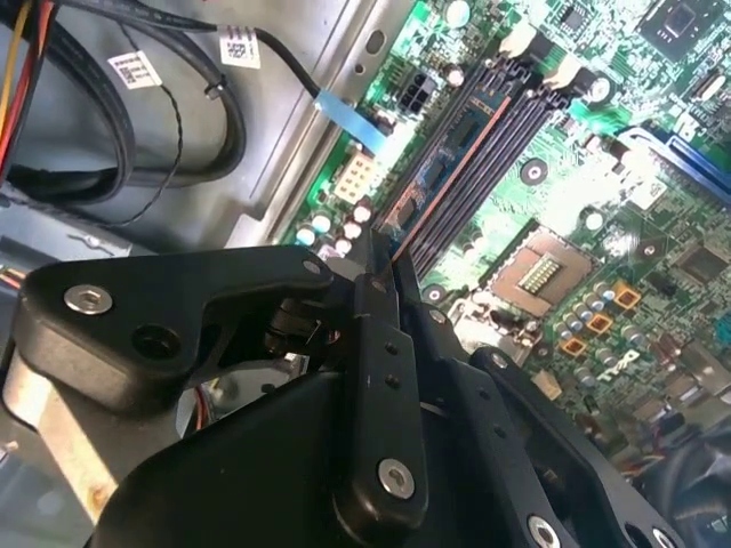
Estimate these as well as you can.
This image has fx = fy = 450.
Input: Figure out whether the surface at (393, 244) or the surface at (557, 277) is nearer the camera.
Output: the surface at (393, 244)
Input: Work out how far the surface at (540, 136) is from the camera's viewpoint. Use mm.
Output: 189 mm
Input: If you measured from the camera, would the surface at (451, 230) or the surface at (465, 104) be closer?
Output: the surface at (465, 104)
Input: The surface at (691, 94) vs the surface at (304, 351): how much deeper into the scene is the first in mm?
Output: 68 mm
Input: what is distance between the surface at (304, 351) and the surface at (393, 244)
Use mm.
Output: 57 mm
